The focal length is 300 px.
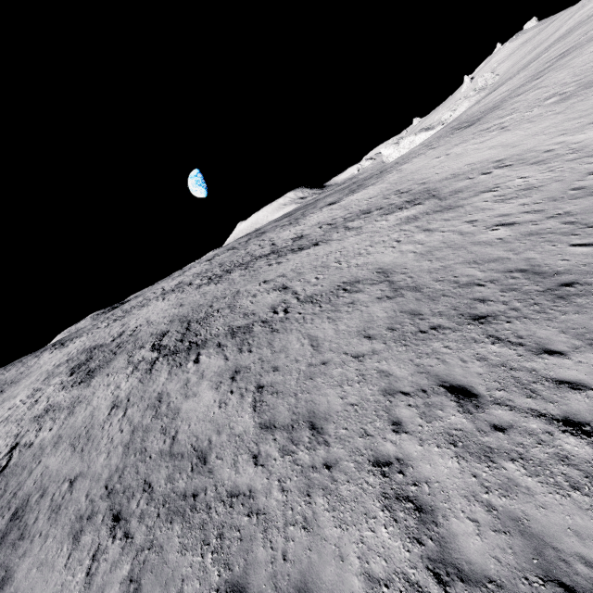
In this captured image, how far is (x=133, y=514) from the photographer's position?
353 inches

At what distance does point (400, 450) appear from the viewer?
722 centimetres

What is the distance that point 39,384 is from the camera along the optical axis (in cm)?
3356

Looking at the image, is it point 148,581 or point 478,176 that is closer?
point 148,581

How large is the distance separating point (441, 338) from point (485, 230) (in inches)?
310

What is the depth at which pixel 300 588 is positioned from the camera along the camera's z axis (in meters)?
5.73

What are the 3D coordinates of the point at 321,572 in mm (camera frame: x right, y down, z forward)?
(482, 5415, 5824)

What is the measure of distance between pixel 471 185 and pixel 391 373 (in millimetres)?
17072

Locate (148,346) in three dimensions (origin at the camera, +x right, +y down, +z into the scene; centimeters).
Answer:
(-1169, 392, 2345)

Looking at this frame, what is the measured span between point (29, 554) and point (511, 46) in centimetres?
12093

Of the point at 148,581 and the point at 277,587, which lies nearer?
the point at 277,587

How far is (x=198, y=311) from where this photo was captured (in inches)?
1013

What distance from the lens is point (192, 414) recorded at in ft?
40.2

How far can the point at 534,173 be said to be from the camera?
1692cm

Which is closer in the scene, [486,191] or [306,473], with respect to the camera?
[306,473]

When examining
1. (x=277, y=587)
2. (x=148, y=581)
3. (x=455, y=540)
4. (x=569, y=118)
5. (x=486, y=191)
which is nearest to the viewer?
(x=455, y=540)

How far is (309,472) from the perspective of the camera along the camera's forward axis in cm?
775

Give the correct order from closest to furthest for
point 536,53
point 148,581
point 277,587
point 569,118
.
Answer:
point 277,587 → point 148,581 → point 569,118 → point 536,53

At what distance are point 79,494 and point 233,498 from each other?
7128 millimetres

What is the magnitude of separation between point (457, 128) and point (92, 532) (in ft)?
167

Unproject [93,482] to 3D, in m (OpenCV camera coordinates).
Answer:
(-7.66, 6.99, 11.16)

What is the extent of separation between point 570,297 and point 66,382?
3383 centimetres

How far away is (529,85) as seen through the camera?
3359 centimetres
